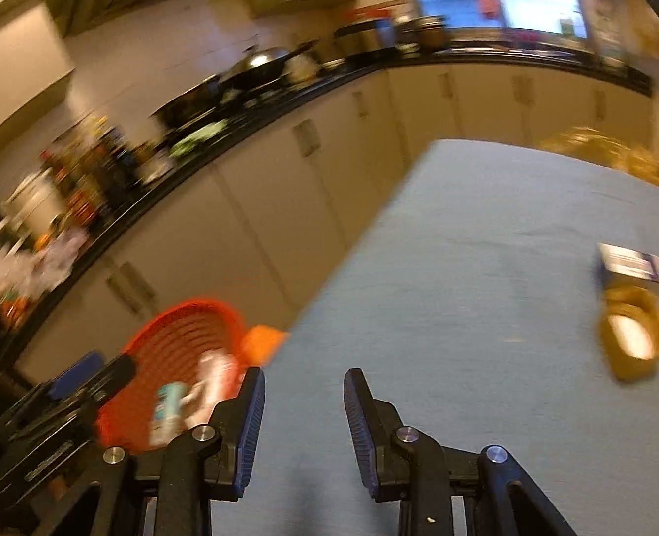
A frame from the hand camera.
**The point at (137, 109) is how far from the point at (295, 467) in millimetres?**
approximately 1363 millimeters

**Depth reading at the point at (97, 217) in millimetres?**
approximately 664 millimeters

**Identify the one closer to the camera: the point at (189, 91) or the point at (295, 467).**
the point at (295, 467)

**How much is the distance from the point at (370, 125) to the point at (97, 217) in millimetres?**
approximately 1209 millimeters

